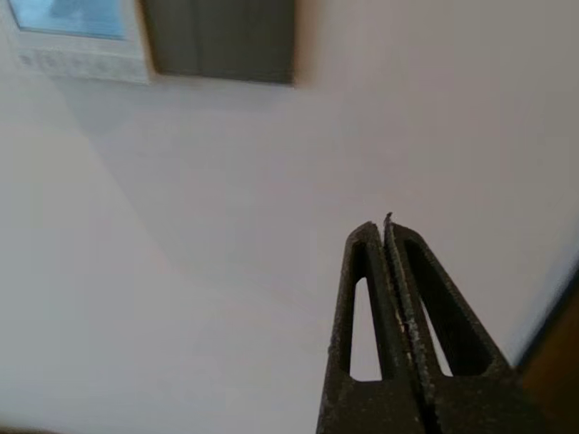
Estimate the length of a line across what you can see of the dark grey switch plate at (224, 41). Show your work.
Physical size ≈ 9.6 cm
Opposite edges: (149, 41), (294, 41)
Apparent size = 294 − 149 = 145 px
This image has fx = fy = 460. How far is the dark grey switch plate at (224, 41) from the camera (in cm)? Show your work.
Depth = focal length × physical size ÷ apparent size = 460 × 9.6 ÷ 145 = 30.5 cm
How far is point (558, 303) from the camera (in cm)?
43.7
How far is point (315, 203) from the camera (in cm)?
38.0
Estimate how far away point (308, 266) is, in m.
0.430
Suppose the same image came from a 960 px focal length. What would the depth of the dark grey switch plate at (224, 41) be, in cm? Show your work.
Depth = focal length × physical size ÷ apparent size = 960 × 9.6 ÷ 145 = 63.6 cm
